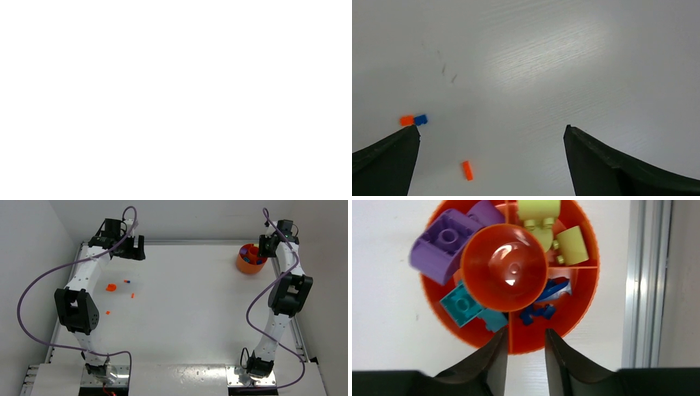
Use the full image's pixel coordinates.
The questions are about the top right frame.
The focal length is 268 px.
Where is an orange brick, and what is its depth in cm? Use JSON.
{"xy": [466, 170], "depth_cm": 35.4}
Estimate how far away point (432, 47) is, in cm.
33.6
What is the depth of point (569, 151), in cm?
13.9
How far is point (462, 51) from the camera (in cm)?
34.3
